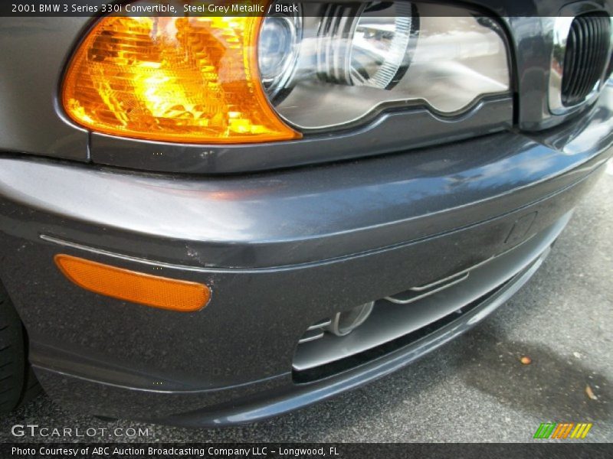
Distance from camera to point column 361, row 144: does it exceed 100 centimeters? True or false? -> False.
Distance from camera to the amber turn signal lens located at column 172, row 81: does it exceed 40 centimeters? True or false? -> True.
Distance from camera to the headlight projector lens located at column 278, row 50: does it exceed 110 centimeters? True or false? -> False.
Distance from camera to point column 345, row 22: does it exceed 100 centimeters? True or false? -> False.
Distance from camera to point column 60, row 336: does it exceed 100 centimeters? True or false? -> False.
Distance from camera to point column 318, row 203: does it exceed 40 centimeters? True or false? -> True.
